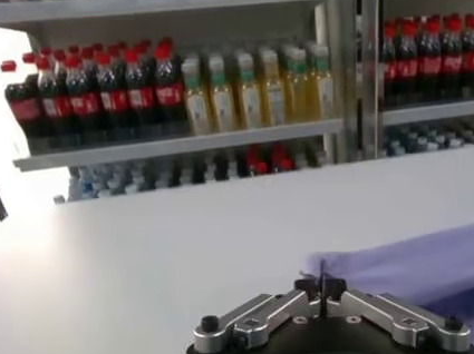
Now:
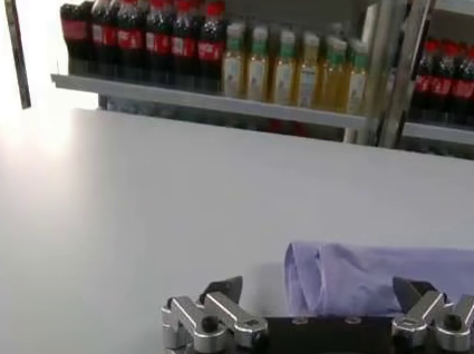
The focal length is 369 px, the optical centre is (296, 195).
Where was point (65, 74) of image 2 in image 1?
[27, 156]
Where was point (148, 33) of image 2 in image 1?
[103, 93]
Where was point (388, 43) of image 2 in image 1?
[344, 38]
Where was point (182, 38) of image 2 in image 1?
[138, 89]
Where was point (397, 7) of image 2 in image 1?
[344, 1]
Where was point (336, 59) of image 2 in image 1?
[298, 69]
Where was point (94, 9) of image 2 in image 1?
[40, 83]
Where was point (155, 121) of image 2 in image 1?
[138, 197]
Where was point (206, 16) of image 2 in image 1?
[157, 59]
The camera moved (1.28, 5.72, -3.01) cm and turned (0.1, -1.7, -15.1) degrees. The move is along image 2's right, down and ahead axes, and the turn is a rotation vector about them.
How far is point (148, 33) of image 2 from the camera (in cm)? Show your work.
In image 1: (103, 93)
Lens distortion: small
With the camera's turn undone = (103, 93) rotated by (-0.1, 1.7, 15.1) degrees = (149, 50)
Disparity in y = 50 − 33 = 17 px
Pixels from centre = 50 − 195 = -145 px
Depth = (focal length × move down − pixels from centre × move ahead) / disparity = (369 × 5.72 − (-145) × (-3.01)) / 17 = (2110.68 − 436.45) / 17 = 1674.23 / 17 = 98.5 cm
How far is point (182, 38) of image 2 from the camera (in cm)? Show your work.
In image 1: (138, 89)
Lens distortion: small
With the camera's turn undone = (138, 89) rotated by (-0.1, 1.7, 15.1) degrees = (183, 55)
Disparity in y = 55 − 38 = 17 px
Pixels from centre = 55 − 195 = -140 px
Depth = (focal length × move down − pixels from centre × move ahead) / disparity = (369 × 5.72 − (-140) × (-3.01)) / 17 = (2110.68 − 421.4) / 17 = 1689.28 / 17 = 99.4 cm
